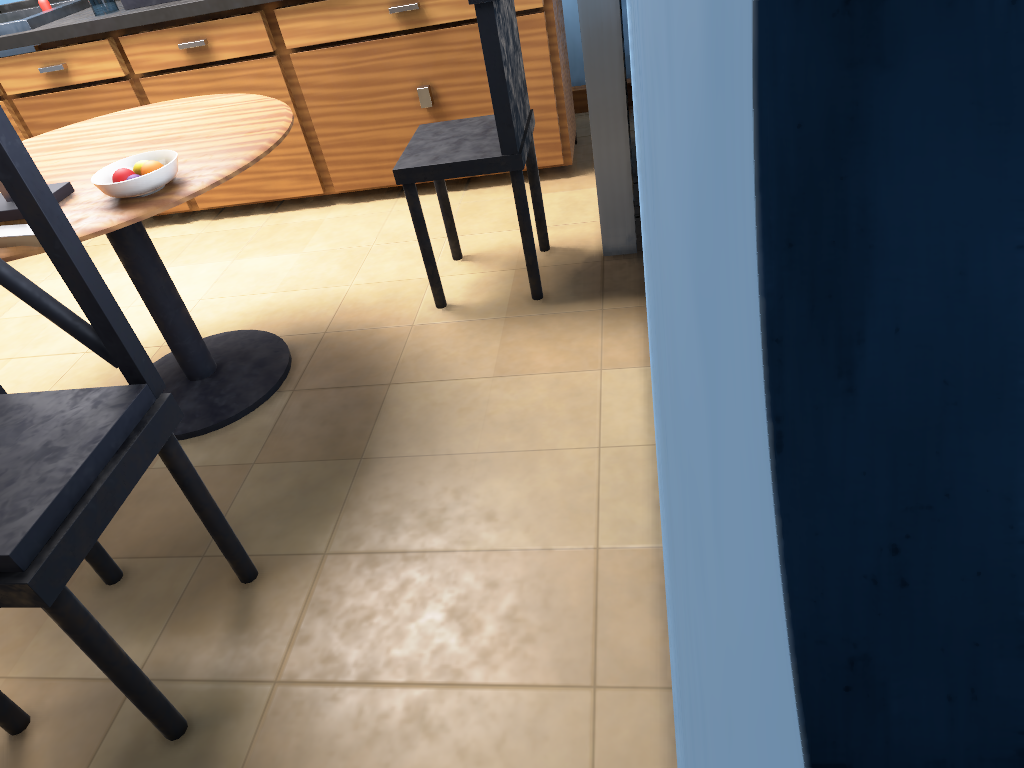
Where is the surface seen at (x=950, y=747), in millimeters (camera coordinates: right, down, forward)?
(167, 138, 273)

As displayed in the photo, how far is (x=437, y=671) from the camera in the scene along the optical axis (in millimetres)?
1400

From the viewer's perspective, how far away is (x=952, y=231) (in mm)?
242

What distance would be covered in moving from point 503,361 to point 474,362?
92 millimetres

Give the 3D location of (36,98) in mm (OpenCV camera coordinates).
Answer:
(-2135, -1282, 3220)

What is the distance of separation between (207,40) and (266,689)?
2.66 meters

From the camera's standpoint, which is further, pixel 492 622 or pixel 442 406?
pixel 442 406

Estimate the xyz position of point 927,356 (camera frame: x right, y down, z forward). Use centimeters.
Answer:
(15.7, -1.0, 27.0)

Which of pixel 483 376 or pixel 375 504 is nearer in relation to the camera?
pixel 375 504

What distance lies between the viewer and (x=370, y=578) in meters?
1.61

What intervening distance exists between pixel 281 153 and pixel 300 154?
89 mm

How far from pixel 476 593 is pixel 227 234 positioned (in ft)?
8.17

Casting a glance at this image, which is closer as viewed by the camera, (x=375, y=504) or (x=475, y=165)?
(x=375, y=504)

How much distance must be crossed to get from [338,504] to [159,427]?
56.4 cm

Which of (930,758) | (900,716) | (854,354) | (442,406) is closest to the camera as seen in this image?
(930,758)

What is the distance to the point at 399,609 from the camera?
1530 millimetres

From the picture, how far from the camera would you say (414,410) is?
2062mm

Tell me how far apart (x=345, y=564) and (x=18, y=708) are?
0.69m

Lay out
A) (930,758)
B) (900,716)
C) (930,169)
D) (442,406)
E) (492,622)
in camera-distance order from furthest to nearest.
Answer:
(442,406) → (492,622) → (900,716) → (930,758) → (930,169)

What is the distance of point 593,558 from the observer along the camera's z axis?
1.55m

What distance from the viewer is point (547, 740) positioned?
125.9cm

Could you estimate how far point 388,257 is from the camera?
2.87 meters

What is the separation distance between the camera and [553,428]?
1.90 meters
